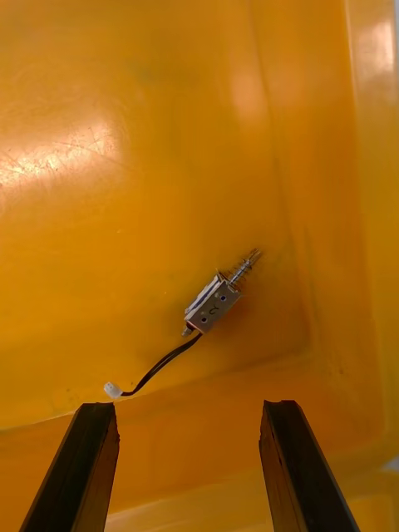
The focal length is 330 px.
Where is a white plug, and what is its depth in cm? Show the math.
Pixel: (112, 391)
Edges: (105, 383), (119, 397)
Span in the image = sqrt((119 - 105)**2 + (397 - 383)**2) = 20 px
Actual span ~ 1.2 cm
Distance = focal length * actual span / span in the image = 330 * 1.2 / 20 = 19.8 cm
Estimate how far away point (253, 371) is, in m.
0.196
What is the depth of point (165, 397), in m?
0.193
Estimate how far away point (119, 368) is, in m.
0.192
